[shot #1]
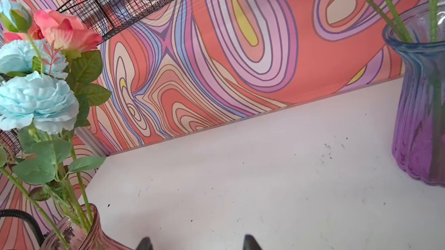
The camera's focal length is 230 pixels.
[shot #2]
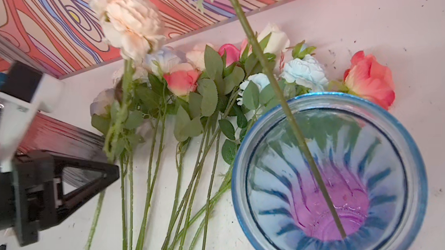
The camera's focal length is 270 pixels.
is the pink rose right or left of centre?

right

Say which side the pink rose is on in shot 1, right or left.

left

